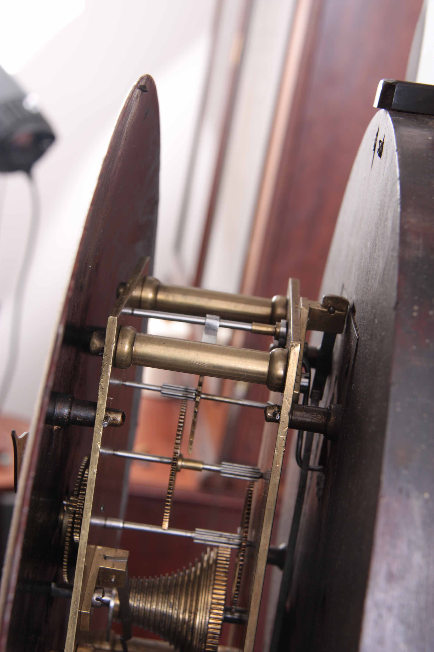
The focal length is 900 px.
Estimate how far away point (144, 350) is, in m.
0.274
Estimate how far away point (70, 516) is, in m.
0.289
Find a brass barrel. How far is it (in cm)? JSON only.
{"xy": [200, 357], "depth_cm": 27.8}
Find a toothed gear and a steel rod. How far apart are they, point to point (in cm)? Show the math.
Toothed gear: pixel (174, 465), depth: about 30.1 cm
Steel rod: pixel (191, 463), depth: about 31.0 cm
Offset in the image plane: about 0.5 cm
Depth offset = 31.0 - 30.1 = 0.9 cm
Straight-line distance = sqrt(offset in the image plane^2 + depth offset^2) = sqrt(0.5^2 + 0.9^2) = 1.0 cm
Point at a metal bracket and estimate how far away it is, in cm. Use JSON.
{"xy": [105, 578], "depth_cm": 28.3}
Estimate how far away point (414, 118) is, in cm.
26.8
